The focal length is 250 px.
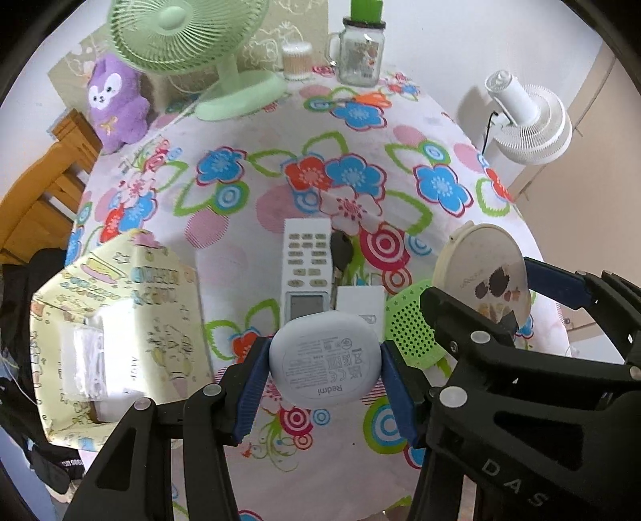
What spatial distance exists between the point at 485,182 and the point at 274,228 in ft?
0.982

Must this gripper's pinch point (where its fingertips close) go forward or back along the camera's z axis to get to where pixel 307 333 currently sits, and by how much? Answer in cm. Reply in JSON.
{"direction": "back", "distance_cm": 2.5}

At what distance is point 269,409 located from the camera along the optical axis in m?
0.192

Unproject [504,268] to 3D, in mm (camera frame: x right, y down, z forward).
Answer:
(104, -7, 113)

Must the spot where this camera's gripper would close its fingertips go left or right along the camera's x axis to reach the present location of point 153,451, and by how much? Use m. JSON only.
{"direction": "left", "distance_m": 0.048}

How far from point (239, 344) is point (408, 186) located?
0.254 meters

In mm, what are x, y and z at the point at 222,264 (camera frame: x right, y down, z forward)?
(-102, -15, 236)

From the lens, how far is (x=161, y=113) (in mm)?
350

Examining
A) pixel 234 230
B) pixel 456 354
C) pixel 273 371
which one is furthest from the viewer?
pixel 234 230

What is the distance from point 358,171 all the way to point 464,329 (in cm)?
24.3

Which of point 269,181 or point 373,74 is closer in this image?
point 269,181

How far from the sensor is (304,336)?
10.6 cm

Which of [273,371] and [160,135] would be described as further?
[160,135]

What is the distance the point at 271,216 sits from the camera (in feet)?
0.831

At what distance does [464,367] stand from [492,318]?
6.8cm

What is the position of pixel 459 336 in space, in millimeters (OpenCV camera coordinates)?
(51, 21, 80)

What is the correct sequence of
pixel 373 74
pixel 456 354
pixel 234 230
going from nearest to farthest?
1. pixel 456 354
2. pixel 234 230
3. pixel 373 74

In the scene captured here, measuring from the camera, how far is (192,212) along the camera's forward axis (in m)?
0.258

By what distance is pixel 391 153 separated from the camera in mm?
286

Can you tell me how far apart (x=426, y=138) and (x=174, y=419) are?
0.407 m

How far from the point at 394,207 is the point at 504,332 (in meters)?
0.213

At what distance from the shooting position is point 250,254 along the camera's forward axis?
23.9 centimetres

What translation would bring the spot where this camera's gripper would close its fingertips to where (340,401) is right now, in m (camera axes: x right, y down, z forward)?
(0.008, 0.021, -0.028)

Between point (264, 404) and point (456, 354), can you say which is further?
point (264, 404)

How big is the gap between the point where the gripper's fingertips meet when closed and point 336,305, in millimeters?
76

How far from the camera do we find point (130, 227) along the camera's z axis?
25.5 centimetres

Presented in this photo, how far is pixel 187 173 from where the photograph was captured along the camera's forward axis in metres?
0.281
